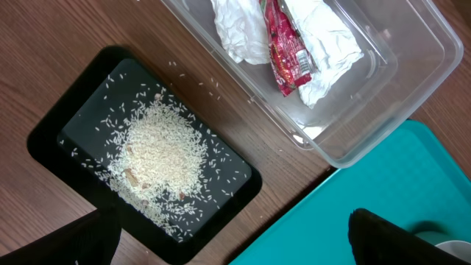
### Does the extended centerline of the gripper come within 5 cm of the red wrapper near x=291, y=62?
no

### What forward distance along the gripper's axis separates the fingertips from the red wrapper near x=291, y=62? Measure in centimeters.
25.6

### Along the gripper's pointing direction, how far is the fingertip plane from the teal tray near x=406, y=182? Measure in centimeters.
23.9

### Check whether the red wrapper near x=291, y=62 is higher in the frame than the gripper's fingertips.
yes

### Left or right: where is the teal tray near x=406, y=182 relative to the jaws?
right

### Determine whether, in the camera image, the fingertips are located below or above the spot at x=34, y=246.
above

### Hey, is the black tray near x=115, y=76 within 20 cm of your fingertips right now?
no

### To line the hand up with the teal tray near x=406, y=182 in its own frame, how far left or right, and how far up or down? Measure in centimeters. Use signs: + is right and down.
(27.5, 16.8)

